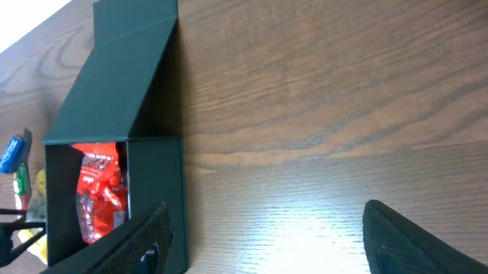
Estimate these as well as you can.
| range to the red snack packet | 37.2 centimetres |
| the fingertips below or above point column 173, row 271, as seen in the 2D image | Above |
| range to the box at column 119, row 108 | 32.7 centimetres |
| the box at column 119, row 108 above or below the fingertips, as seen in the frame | Above |
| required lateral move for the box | Left |
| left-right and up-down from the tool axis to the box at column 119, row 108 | Left: 17.7 centimetres / down: 4.8 centimetres |
